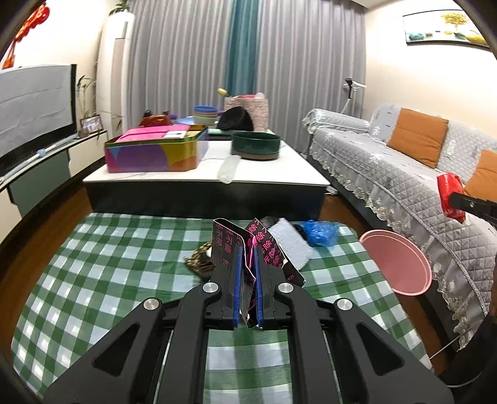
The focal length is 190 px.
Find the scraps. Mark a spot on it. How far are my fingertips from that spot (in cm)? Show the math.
Where the fingertips would meet: at (248, 252), depth ≈ 13.1 cm
Scraps: at (288, 245), depth ≈ 30.2 cm
Ahead = object depth − fingertip depth = 30.2 − 13.1 = 17.1 cm
Right of the fingertips ≈ 6.5 cm
Down from the fingertips ≈ 3.5 cm
Straight-line distance = √(ahead² + right² + down²) = √(17.1² + 6.5² + 3.5²) = 18.6 cm
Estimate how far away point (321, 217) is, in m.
1.053
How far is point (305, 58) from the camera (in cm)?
171.0
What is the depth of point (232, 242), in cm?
13.4
